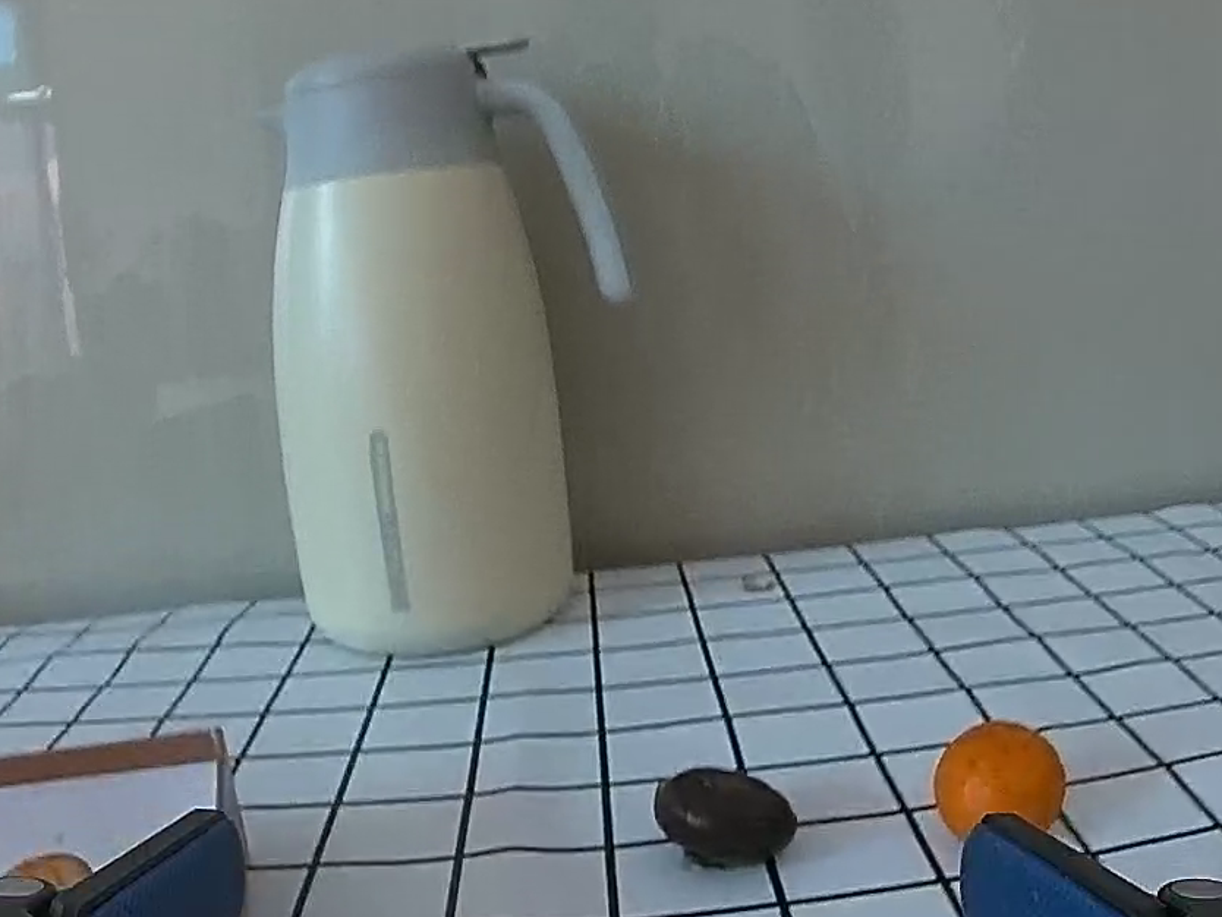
Input: Does the dark brown fruit at (724, 818) span more than 1.2 cm in width? Answer yes or no.
Output: yes
Input: To reach the dark brown fruit at (724, 818), which is stationary, would the tall cream thermos jug at (424, 462) move closer to the camera or farther from the camera?
Output: closer
Input: The tall cream thermos jug at (424, 462) stays put; to reach it, must the orange at (1001, 765) move farther from the camera or closer to it?
Output: farther
Input: Keeping the orange at (1001, 765) where it is, which way must the tall cream thermos jug at (424, 462) be moved to reach it, right or left?
Output: right
Input: Compared to the tall cream thermos jug at (424, 462), is the dark brown fruit at (724, 818) down or up on screen?
Output: down
Input: Imagine someone sliding the dark brown fruit at (724, 818) over to the orange at (1001, 765). Right or left, in the image?
Output: right
